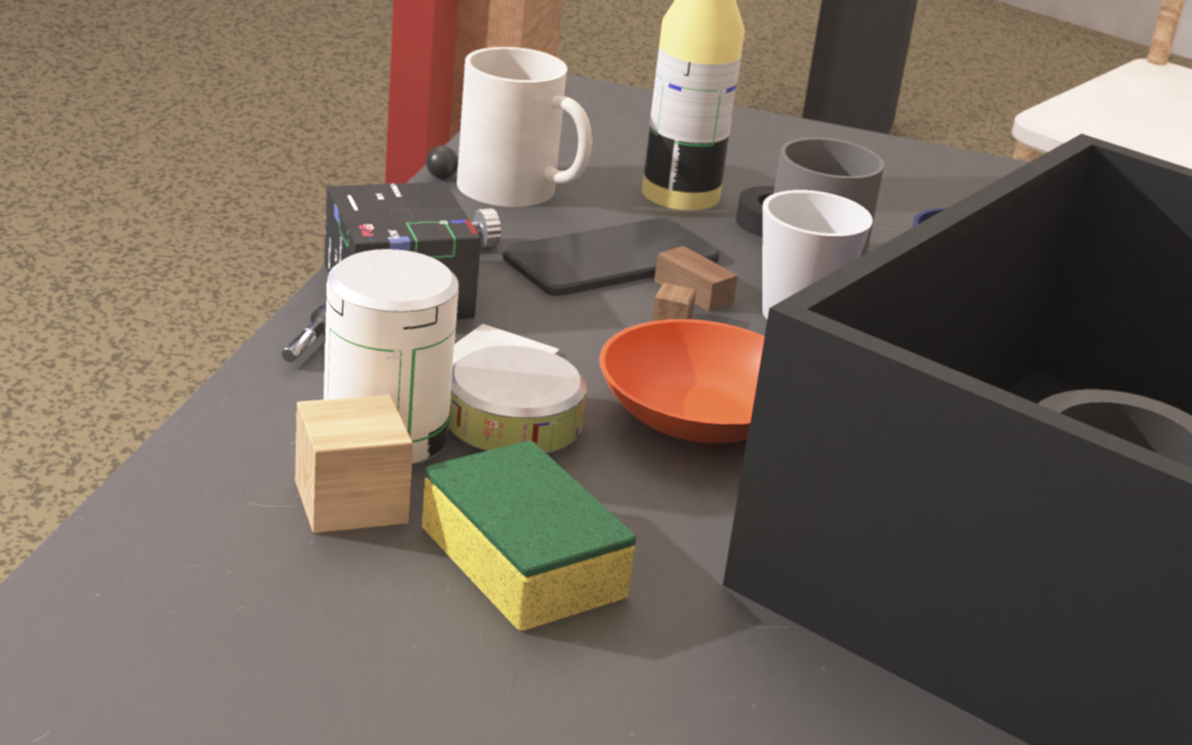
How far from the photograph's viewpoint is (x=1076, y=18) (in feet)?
13.799

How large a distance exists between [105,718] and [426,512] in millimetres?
218

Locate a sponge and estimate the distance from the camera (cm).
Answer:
(527, 534), 90.5 cm

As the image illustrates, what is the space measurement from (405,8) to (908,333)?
1.589m

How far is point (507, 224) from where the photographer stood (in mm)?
1338

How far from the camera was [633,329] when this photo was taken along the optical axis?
1.132m

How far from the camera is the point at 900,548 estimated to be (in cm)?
87.1

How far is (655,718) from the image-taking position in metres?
0.850

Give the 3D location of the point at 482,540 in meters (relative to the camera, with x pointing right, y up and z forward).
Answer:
(-0.059, -0.087, 0.910)

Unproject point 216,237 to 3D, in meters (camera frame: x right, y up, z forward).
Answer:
(-0.587, 0.210, 2.707)

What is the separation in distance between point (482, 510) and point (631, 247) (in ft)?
1.408

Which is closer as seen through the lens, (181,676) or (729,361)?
(181,676)

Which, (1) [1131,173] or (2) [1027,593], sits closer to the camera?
(2) [1027,593]

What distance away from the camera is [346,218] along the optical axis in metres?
1.172

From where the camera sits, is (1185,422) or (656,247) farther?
(656,247)

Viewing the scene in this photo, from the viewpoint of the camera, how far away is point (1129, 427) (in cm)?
93.6

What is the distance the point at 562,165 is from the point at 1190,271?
0.540 m

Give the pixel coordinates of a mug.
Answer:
(516, 128)

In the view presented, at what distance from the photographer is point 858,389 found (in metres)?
0.854
